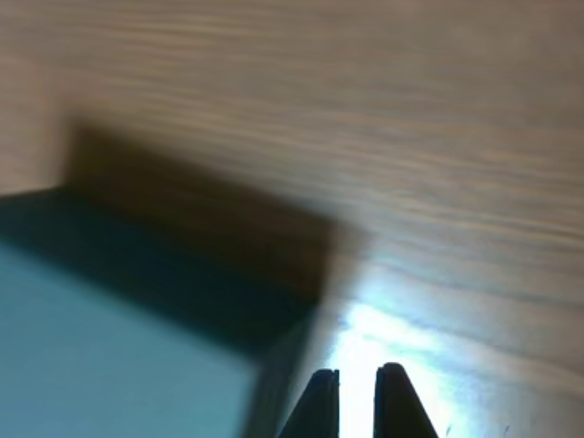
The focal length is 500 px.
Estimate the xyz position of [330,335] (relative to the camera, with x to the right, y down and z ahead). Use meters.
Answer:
(0.023, 0.067, 0.287)

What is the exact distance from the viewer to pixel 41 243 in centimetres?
27.2

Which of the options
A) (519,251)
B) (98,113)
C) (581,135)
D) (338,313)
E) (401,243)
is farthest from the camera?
(98,113)

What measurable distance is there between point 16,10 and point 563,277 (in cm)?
36.2

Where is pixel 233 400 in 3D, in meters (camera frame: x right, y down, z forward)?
(-0.025, 0.078, 0.218)

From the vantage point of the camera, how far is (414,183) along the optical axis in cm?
25.1

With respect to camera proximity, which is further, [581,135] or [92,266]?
[92,266]

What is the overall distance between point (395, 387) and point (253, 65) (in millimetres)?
225

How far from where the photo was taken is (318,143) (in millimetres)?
269

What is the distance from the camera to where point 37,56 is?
33.7cm

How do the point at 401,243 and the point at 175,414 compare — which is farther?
the point at 401,243

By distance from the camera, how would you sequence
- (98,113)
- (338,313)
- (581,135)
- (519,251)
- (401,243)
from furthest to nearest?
(98,113) → (338,313) → (401,243) → (519,251) → (581,135)

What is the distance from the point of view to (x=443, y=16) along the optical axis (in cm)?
23.1

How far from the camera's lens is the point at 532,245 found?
233mm

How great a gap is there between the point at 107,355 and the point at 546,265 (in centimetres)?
21.3

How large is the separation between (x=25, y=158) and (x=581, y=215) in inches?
13.65

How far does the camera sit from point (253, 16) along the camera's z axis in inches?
10.65

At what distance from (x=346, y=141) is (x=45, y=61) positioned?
20.9cm

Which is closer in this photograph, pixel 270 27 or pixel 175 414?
pixel 175 414

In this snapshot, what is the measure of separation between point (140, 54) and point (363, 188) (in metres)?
0.155

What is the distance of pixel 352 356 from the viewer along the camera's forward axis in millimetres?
284

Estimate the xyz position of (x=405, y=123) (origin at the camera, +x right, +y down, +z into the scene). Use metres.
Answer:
(0.057, -0.048, 0.247)

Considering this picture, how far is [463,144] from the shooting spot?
0.779 ft
